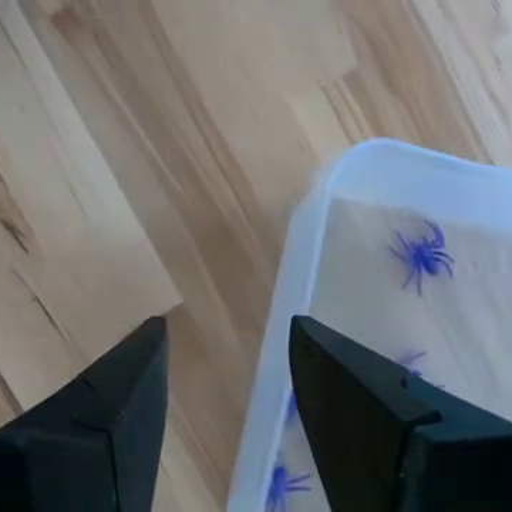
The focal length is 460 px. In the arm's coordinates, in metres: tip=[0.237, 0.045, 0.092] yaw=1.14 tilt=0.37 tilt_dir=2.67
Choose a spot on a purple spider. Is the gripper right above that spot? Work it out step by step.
Purple spider: pixel (421, 255)
Going straight down, the gripper lands at: (212, 296)
Offset right in the picture ≈ 0.100 m
Offset up in the picture ≈ 0.020 m
Picture right, in the arm's axes = (cos(yaw), sin(yaw)) = (cos(1.14), sin(1.14)) = (0.418, 0.909)
Picture up, in the arm's axes = (-sin(yaw), cos(yaw)) = (-0.909, 0.418)
Move = offset right × picture right + offset up × picture up = 0.100 × (0.418, 0.909) + 0.020 × (-0.909, 0.418) = (0.024, 0.099) m
Target = tip + move = (0.237, 0.045) + (0.024, 0.099) = (0.261, 0.144) m
Length of the move = √(0.024² + 0.099²) = 0.102 m
Lined up (within 0.02 m)? 0.102 ≥ 0.02, so no
